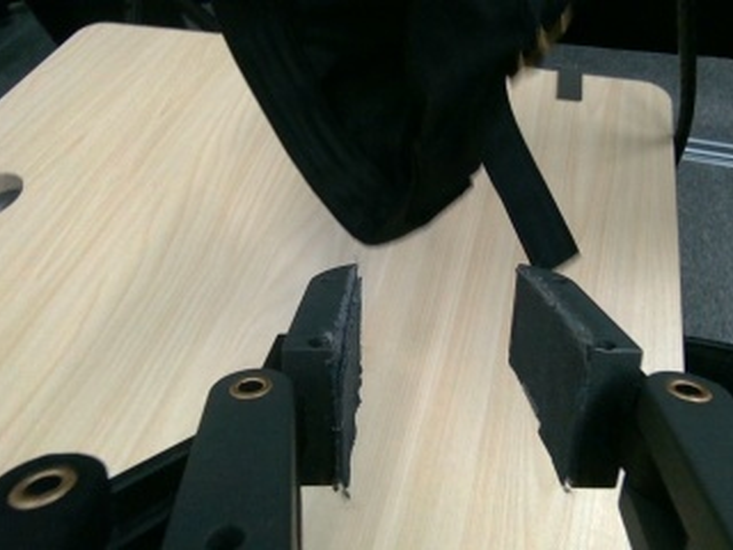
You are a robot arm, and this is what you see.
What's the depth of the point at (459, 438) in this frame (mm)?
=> approximately 268 mm
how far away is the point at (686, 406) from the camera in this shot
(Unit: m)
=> approximately 0.062 m
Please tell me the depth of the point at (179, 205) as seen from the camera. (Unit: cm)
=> approximately 38.8 cm
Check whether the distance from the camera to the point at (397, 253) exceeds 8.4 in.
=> yes
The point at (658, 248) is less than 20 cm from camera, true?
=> no
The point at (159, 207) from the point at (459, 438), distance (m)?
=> approximately 0.280 m
